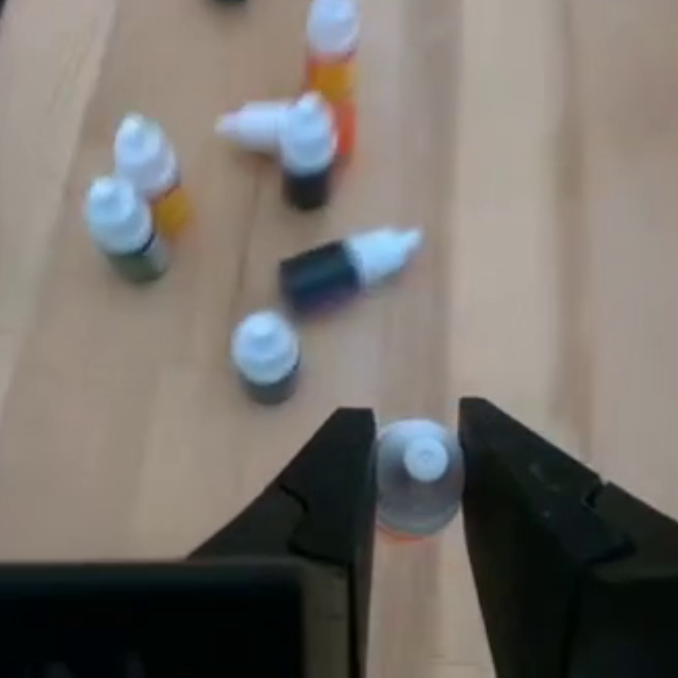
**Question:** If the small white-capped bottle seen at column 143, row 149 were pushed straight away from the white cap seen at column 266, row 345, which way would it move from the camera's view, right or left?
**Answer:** left

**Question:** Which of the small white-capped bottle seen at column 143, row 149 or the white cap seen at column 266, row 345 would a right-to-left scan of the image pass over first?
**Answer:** the white cap

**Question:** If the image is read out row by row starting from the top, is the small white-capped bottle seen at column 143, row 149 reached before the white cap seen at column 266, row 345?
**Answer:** yes

